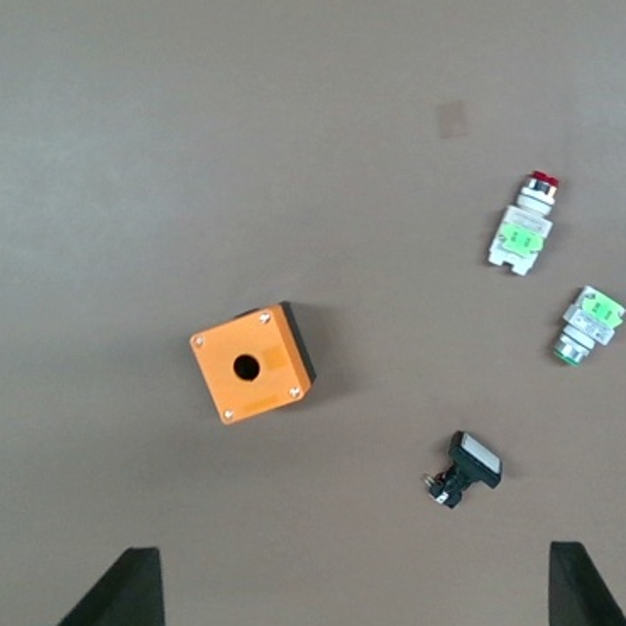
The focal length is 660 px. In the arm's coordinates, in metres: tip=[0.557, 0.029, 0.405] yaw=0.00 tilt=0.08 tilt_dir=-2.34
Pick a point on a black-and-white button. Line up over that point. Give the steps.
Black-and-white button: pixel (469, 467)
Going straight down, the gripper lands at: (416, 313)
Error right in the image ≈ 0.043 m
Error up in the image ≈ -0.128 m
Image right, in the arm's axes = (cos(yaw), sin(yaw)) = (cos(0.00), sin(0.00)) = (1.000, 0.000)
Image up, in the arm's axes = (-sin(yaw), cos(yaw)) = (0.000, 1.000)
Move = error right * image right + error up * image up = 0.043 * (1.000, 0.000) + (-0.128) * (0.000, 1.000) = (0.043, -0.128) m
Goal = tip + move = (0.557, 0.029) + (0.043, -0.128) = (0.600, -0.099) m
Length of the move = sqrt(0.043^2 + (-0.128)^2) = 0.135 m
Lined up before moving (within 0.02 m)? 0.135 >= 0.02, so no
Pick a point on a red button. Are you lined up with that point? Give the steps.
Red button: pixel (528, 220)
Going straight down, the gripper lands at: (416, 313)
Error right in the image ≈ 0.093 m
Error up in the image ≈ 0.079 m
Image right, in the arm's axes = (cos(yaw), sin(yaw)) = (cos(0.00), sin(0.00)) = (1.000, 0.000)
Image up, in the arm's axes = (-sin(yaw), cos(yaw)) = (0.000, 1.000)
Move = error right * image right + error up * image up = 0.093 * (1.000, 0.000) + 0.079 * (0.000, 1.000) = (0.093, 0.079) m
Goal = tip + move = (0.557, 0.029) + (0.093, 0.079) = (0.650, 0.108) m
Length of the move = sqrt(0.093^2 + 0.079^2) = 0.122 m
Lined up (within 0.02 m)? 0.122 >= 0.02, so no
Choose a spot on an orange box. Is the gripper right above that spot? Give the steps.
Orange box: pixel (249, 364)
Going straight down, the gripper lands at: (416, 313)
Error right in the image ≈ -0.134 m
Error up in the image ≈ -0.031 m
Image right, in the arm's axes = (cos(yaw), sin(yaw)) = (cos(0.00), sin(0.00)) = (1.000, 0.000)
Image up, in the arm's axes = (-sin(yaw), cos(yaw)) = (0.000, 1.000)
Move = error right * image right + error up * image up = -0.134 * (1.000, 0.000) + (-0.031) * (0.000, 1.000) = (-0.134, -0.031) m
Goal = tip + move = (0.557, 0.029) + (-0.134, -0.031) = (0.423, -0.002) m
Length of the move = sqrt((-0.134)^2 + (-0.031)^2) = 0.138 m
Lined up (within 0.02 m)? 0.138 >= 0.02, so no
